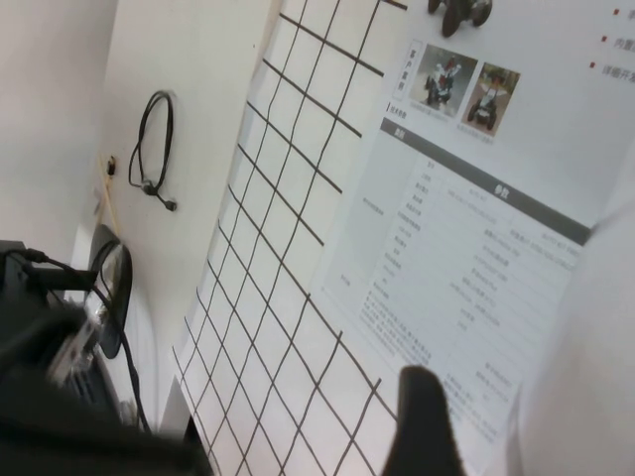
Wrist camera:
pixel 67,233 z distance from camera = 116 cm.
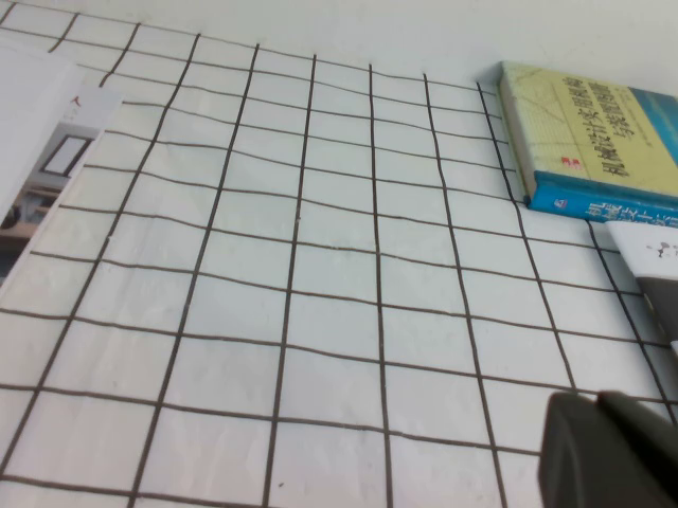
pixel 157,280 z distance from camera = 32 cm.
